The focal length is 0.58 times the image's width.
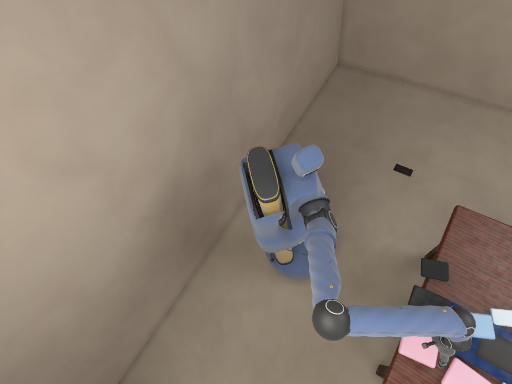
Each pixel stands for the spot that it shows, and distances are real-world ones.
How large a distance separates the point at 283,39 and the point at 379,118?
133.0 centimetres

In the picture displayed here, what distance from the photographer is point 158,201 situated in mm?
1738

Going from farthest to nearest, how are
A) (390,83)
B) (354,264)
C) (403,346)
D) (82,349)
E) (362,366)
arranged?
(390,83), (354,264), (362,366), (82,349), (403,346)

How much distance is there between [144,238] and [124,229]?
0.644 ft

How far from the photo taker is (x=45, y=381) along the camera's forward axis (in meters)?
1.58

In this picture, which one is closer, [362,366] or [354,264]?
[362,366]

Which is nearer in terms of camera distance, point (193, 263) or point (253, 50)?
point (253, 50)

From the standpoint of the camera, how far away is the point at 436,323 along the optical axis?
3.045 feet

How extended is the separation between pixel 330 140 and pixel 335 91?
2.076ft

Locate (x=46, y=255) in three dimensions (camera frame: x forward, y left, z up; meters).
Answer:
(1.264, 0.874, -0.265)

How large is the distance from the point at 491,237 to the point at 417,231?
0.80 meters

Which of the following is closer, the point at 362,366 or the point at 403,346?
the point at 403,346

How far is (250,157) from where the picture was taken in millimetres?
1413

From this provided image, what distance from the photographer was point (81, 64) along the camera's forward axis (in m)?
1.06

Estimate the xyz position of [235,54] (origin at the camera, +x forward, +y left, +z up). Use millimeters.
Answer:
(1762, 119, 800)

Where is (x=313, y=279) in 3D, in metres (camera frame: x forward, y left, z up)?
(1.076, -0.204, -0.311)

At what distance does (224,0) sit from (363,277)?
80.29 inches

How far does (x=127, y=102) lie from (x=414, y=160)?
2400mm

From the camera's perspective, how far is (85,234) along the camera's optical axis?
54.76 inches

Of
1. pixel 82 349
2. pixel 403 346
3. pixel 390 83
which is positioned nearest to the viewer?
pixel 403 346

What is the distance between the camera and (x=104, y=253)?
1.55 meters

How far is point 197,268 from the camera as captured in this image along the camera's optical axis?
2.54 metres

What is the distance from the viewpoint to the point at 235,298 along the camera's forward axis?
2385 mm
